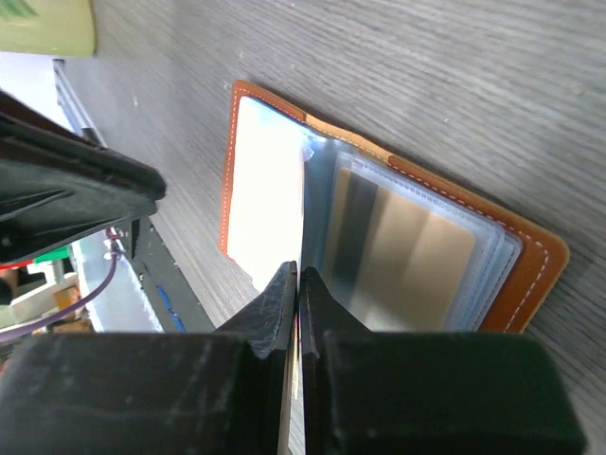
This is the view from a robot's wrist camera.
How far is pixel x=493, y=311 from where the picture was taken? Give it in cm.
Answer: 10.6
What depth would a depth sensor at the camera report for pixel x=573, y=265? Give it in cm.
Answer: 9.2
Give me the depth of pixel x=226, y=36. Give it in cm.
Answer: 19.4
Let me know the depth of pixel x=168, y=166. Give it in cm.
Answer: 29.7
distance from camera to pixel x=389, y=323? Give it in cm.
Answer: 13.8
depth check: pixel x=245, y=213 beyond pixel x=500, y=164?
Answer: yep
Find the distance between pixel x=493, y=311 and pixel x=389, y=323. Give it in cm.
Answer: 4.1
